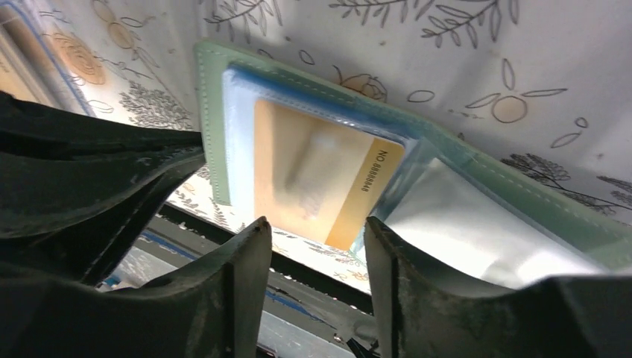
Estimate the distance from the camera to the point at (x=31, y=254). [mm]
81 millimeters

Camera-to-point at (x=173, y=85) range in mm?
145 millimeters

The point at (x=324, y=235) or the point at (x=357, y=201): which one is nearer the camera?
The point at (x=357, y=201)

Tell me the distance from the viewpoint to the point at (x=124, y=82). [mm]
157 millimeters

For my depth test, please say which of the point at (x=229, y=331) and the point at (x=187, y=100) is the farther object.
The point at (x=187, y=100)

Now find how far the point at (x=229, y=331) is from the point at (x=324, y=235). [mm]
90 millimeters

